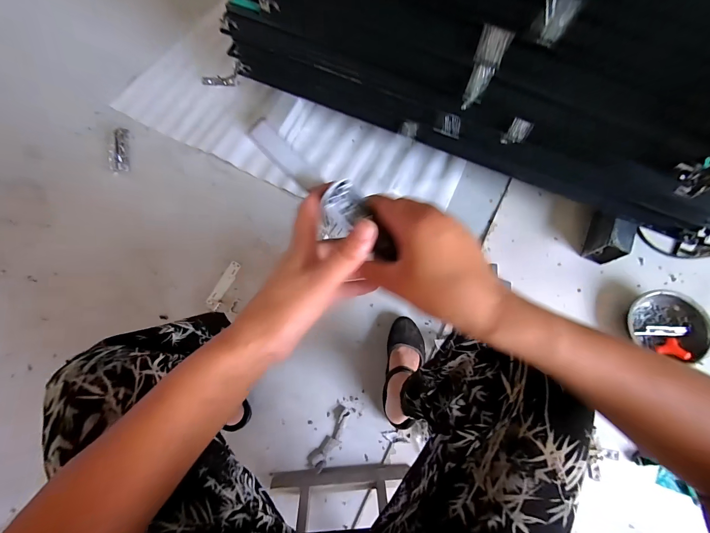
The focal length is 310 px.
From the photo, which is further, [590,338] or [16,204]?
[16,204]

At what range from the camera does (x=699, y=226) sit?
731 millimetres

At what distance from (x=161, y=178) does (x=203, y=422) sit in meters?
0.954

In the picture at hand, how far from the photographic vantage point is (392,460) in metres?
0.719

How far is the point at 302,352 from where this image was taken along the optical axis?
0.765 m

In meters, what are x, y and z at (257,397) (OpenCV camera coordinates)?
(-0.240, 0.321, 0.757)

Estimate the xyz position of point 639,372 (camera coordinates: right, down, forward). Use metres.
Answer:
(0.187, 0.070, 0.203)

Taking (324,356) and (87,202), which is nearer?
(324,356)

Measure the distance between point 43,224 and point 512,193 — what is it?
1431 mm

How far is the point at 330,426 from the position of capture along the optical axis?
0.739 m

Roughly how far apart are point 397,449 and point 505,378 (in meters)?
0.519

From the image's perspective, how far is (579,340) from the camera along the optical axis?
21.0 centimetres

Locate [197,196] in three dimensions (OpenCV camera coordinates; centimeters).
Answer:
(-47.8, -21.4, 93.9)

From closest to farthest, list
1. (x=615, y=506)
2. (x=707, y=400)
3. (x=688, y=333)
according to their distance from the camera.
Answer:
1. (x=707, y=400)
2. (x=615, y=506)
3. (x=688, y=333)

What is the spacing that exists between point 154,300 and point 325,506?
66.2cm

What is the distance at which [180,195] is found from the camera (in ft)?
3.075

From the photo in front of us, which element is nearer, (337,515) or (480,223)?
(337,515)

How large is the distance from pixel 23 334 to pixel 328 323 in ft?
2.570

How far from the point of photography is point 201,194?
940 mm

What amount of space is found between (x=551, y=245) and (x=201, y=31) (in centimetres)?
128.3

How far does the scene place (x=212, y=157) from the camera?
3.101 feet

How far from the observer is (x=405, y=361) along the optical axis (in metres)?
0.722

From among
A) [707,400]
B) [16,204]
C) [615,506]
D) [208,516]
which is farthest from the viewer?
[16,204]
